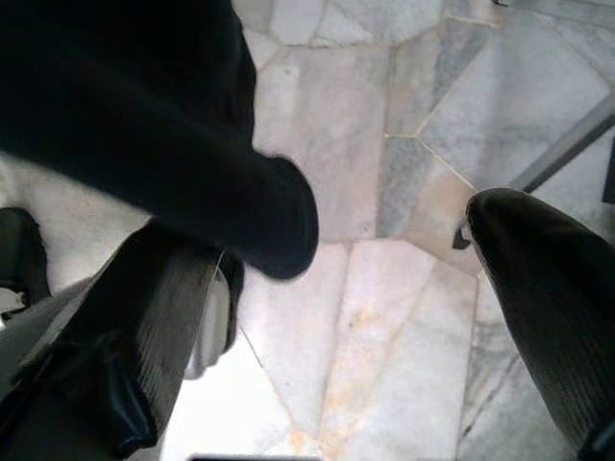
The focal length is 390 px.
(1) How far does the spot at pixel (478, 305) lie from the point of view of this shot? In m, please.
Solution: 0.672 m or so.
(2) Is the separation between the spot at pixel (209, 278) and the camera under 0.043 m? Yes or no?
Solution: no
